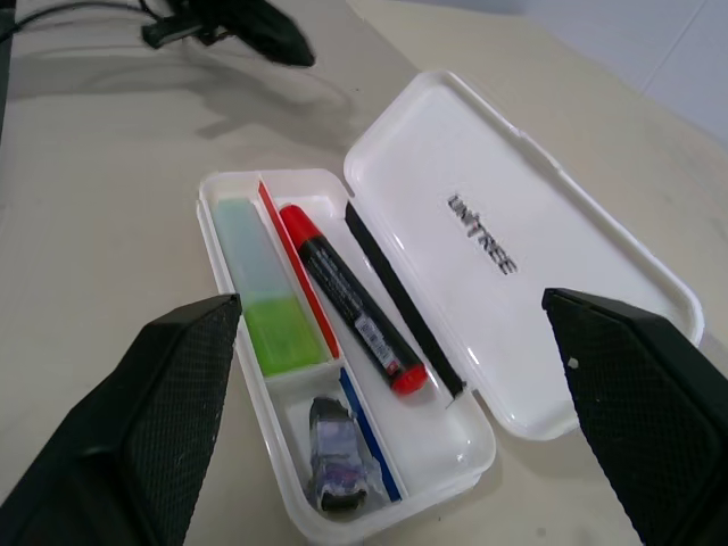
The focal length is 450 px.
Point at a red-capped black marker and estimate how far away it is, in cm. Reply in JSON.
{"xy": [385, 346], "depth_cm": 22.4}
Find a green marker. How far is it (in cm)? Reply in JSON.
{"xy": [287, 344], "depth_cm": 21.2}
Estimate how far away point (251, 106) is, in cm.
39.6
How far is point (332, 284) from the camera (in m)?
0.24
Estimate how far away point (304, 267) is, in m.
0.26
